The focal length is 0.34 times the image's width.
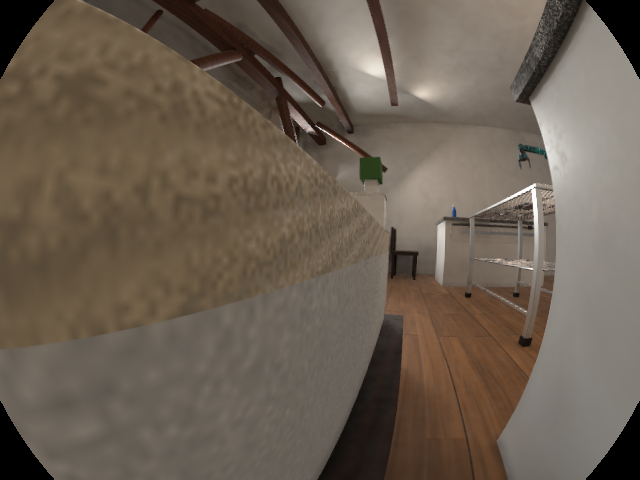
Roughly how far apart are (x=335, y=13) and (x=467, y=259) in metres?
3.540

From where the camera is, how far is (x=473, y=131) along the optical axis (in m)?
3.395

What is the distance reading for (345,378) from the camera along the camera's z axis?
0.219m

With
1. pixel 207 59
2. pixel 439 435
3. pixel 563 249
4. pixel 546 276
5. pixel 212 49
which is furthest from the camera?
pixel 546 276

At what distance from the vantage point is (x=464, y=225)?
2.429 m

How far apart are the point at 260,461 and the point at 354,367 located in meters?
0.232

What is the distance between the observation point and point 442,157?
3689 millimetres

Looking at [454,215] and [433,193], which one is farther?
[433,193]

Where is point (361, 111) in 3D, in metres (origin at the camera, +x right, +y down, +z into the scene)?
(0.838, -2.593, 3.768)

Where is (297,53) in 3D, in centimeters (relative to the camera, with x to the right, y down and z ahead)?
(-32.2, -266.6, 226.0)

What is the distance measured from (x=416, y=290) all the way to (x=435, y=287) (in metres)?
0.378

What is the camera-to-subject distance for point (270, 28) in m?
1.744

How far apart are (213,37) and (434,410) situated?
11.098 feet

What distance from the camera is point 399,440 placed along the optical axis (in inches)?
14.32

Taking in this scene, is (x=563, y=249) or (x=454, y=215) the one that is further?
(x=454, y=215)

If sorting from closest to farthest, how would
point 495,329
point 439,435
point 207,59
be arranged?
point 439,435
point 495,329
point 207,59

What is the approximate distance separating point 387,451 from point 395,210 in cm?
419.9

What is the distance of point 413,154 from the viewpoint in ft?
12.853

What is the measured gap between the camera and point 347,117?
3.888 metres

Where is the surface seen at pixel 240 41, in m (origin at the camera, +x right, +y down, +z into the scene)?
(-0.965, -2.410, 1.698)

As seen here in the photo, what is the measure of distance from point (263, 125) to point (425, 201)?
14.293ft

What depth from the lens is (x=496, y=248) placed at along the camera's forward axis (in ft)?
7.374

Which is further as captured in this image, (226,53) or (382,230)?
(226,53)
